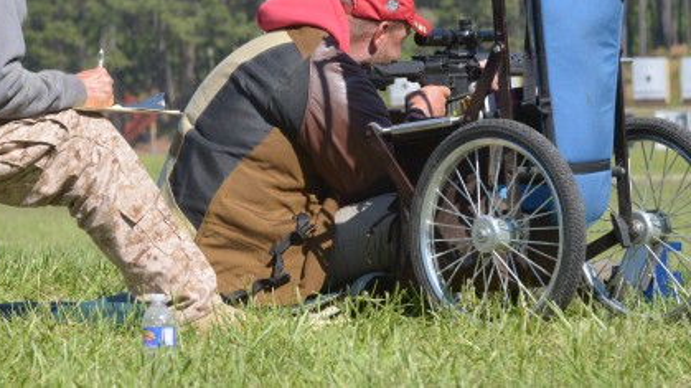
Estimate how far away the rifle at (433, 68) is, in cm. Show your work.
Edge pixels: (370, 70), (481, 70)
True size ~ 34.9 cm
Size in pixels = 481 - 370 = 111 px
Focal length ~ 3550 px
Depth = focal length * true size / size in pixels = 3550 * 34.9 / 111 = 1116.2 cm
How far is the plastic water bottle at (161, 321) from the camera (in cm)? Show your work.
Edge pixels: (159, 294), (159, 349)
True size ~ 13.1 cm
Size in pixels = 349 - 294 = 55 px
Depth = focal length * true size / size in pixels = 3550 * 13.1 / 55 = 845.5 cm
